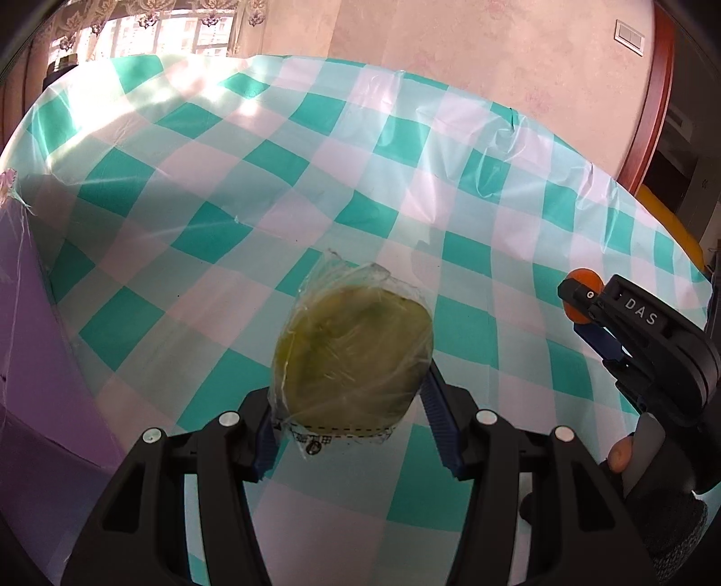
the orange mandarin at 581,276–point 257,264 distance: 259 mm
depth at point 263,405: 82 mm
3D distance between the green-and-white checked tablecloth at 225,180 and point 331,199: 111 mm
